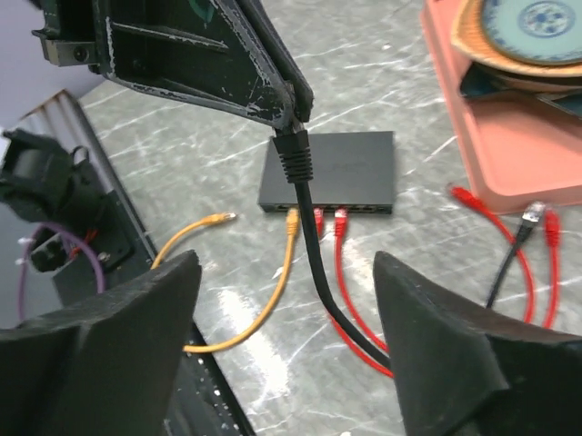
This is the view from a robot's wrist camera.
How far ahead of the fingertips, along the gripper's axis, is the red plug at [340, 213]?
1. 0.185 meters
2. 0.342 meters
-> 1
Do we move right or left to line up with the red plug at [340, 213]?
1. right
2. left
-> 1
